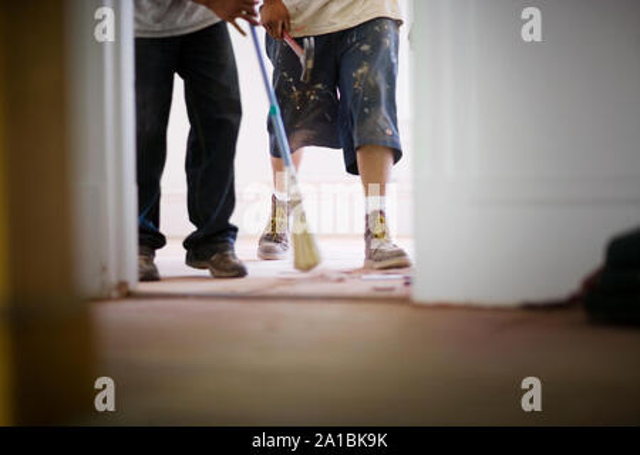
camera-to-broom distance: 10 ft
true distance the denim jeans at (x=204, y=134) to the work boot at (x=275, y=232): 3 ft
farther one between the work boot at (x=275, y=232) and the denim jeans: the work boot
